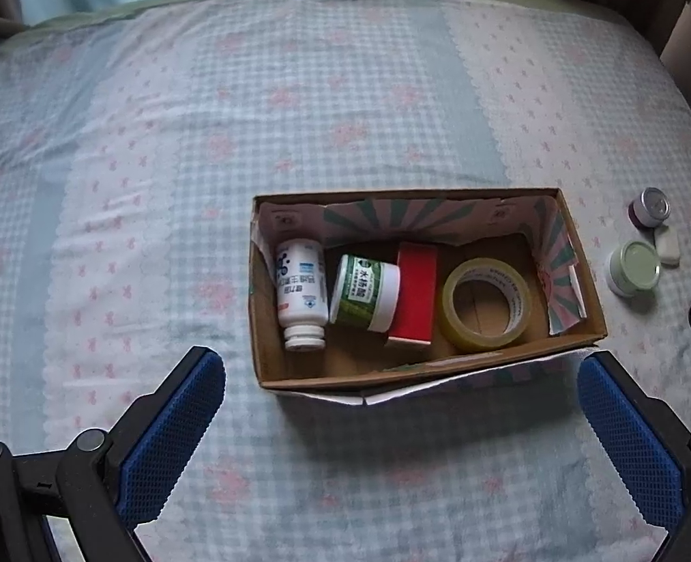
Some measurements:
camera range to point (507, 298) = 17.3 inches
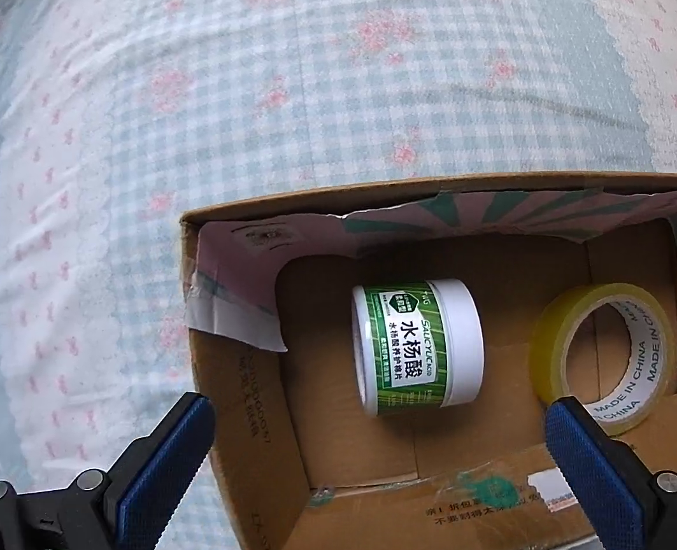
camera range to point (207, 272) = 6.3 inches
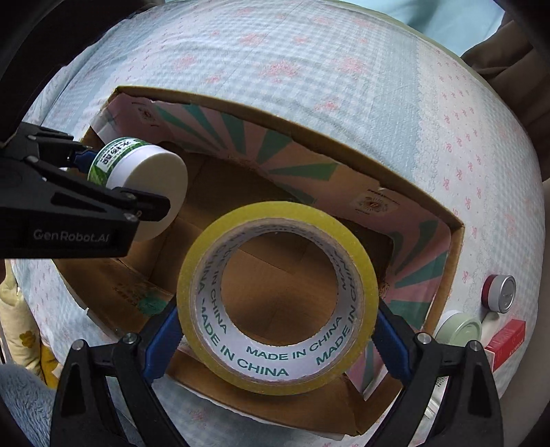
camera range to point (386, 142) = 7.9 inches
